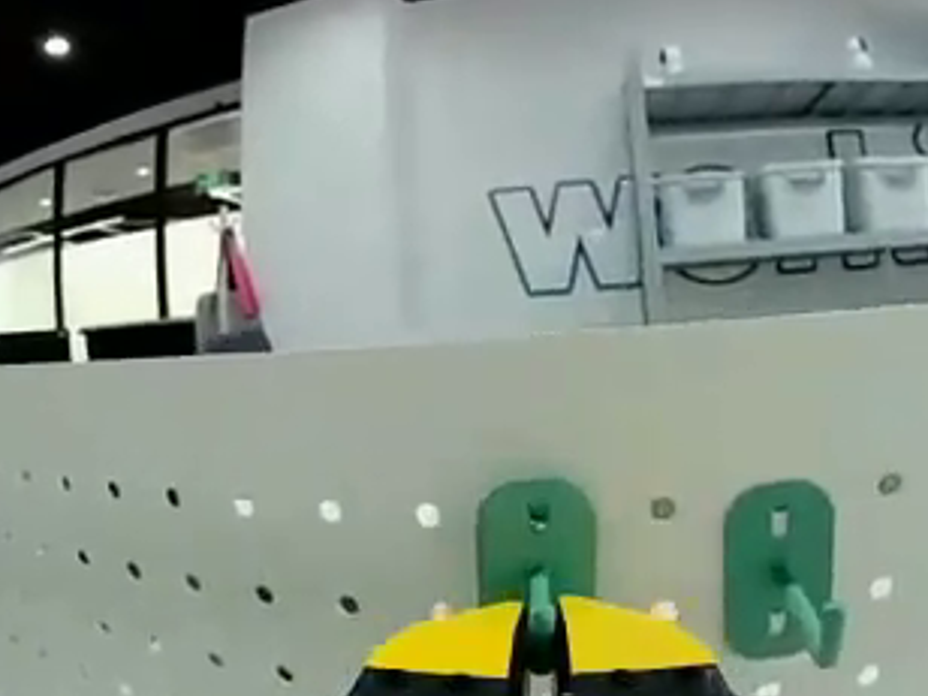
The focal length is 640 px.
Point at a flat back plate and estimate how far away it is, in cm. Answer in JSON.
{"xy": [537, 540], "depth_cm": 12.8}
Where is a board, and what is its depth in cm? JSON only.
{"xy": [170, 525], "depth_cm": 15.1}
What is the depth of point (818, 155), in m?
2.426
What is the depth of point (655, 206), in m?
2.051
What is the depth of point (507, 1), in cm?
264.4
